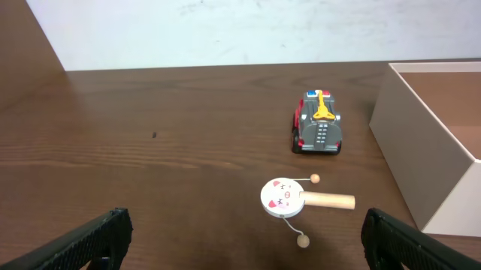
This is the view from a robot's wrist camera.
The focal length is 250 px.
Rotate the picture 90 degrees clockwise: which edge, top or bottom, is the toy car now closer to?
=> bottom
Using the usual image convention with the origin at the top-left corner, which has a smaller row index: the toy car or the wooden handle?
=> the toy car
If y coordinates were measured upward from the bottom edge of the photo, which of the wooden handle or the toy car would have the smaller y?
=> the wooden handle
